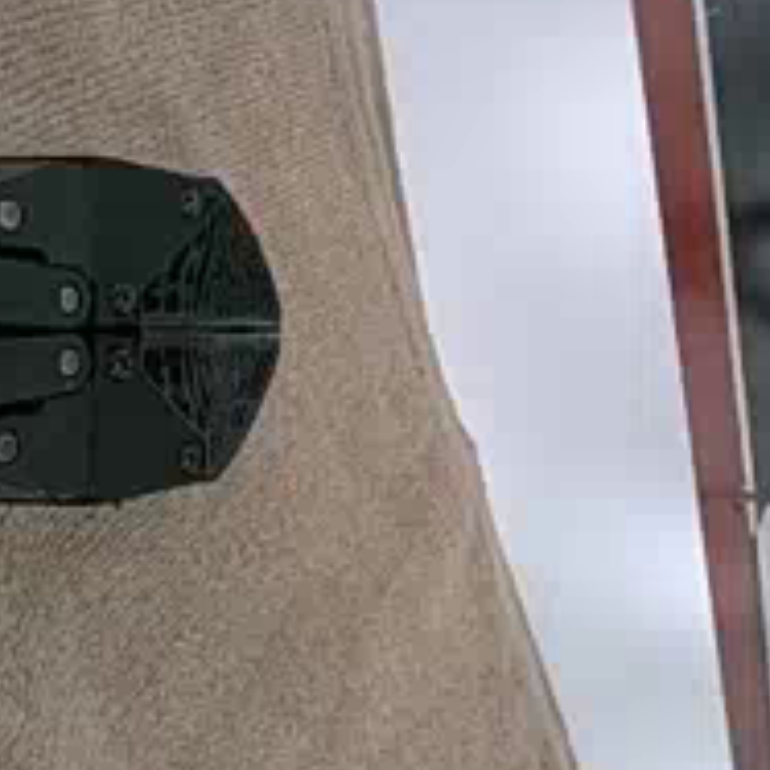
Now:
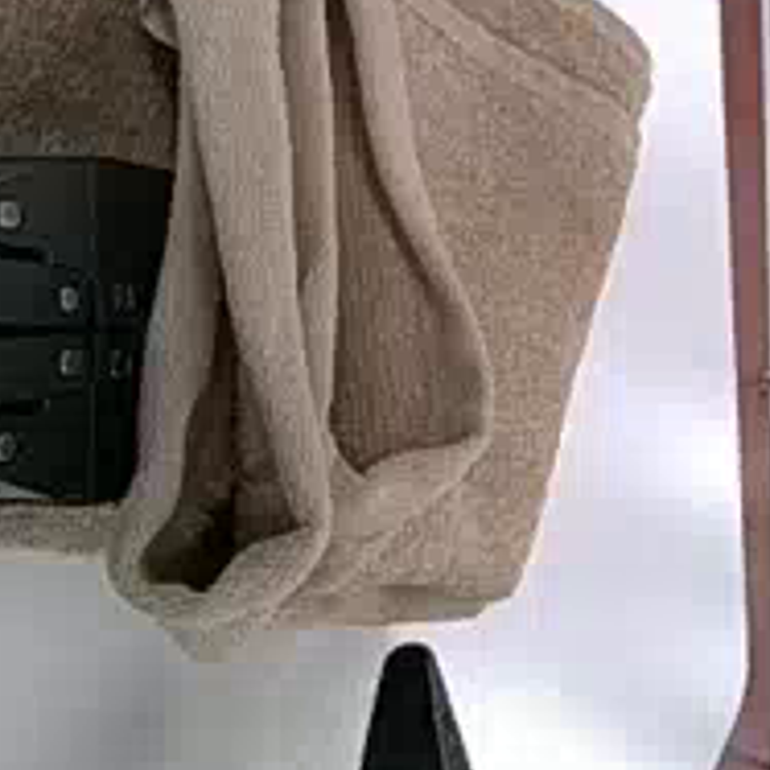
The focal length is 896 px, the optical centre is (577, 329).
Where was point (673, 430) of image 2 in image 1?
[633, 580]
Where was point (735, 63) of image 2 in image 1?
[685, 181]
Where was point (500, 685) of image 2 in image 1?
out of view
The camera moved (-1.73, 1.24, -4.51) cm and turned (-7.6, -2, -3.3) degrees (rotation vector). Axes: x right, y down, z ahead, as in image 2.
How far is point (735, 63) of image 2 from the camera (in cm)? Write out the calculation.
In image 1: (685, 181)
Lens distortion: small
Without the rotation = (685, 181) rotated by (7.6, 2, 3.3) degrees = (733, 62)
Shift in x = 733 - 735 = -2 px, too small to triangulate
Depth by eye: about 297.9 cm
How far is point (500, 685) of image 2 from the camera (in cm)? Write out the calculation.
In image 1: out of view, so can't triangulate
Depth by eye: about 43.9 cm
